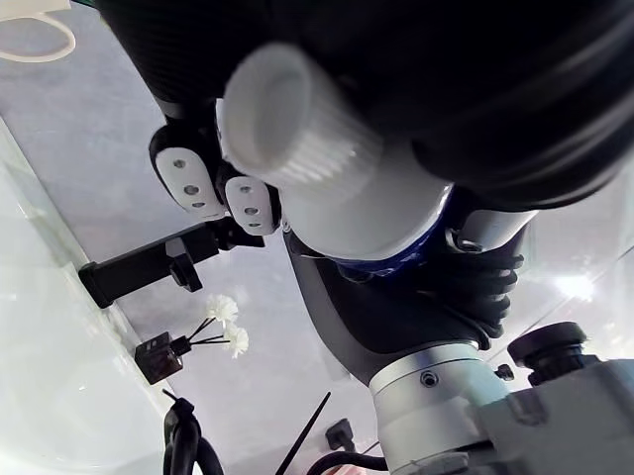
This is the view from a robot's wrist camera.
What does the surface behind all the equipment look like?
It is a smooth, pale grey surface with a soft, slightly mottled look.
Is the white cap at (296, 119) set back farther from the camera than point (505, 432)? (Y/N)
N
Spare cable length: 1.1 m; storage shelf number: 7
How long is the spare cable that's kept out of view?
1.1 m
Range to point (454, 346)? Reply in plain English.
I'd estimate 11.8 cm.
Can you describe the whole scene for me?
A robot's wrist camera looks past dark gripper parts and a white container with a ridged cap, which are very close to the lens. Beyond them are a white and black robot arm, a pale grey surface, and a small dark vase of white flowers. A bright light glares on the right side.
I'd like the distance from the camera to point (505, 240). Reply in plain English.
Depth: 11.1 cm.
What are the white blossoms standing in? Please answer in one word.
Vase
